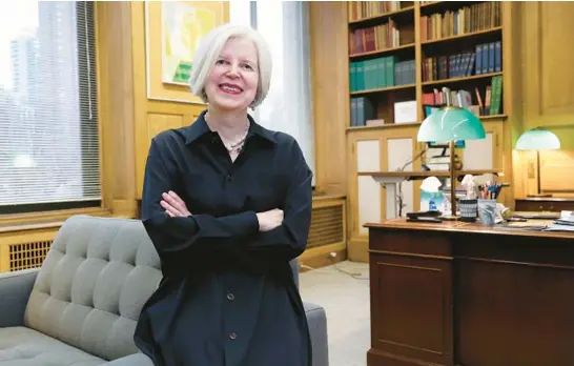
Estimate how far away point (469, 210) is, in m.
2.604
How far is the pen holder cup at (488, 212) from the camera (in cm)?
247.1
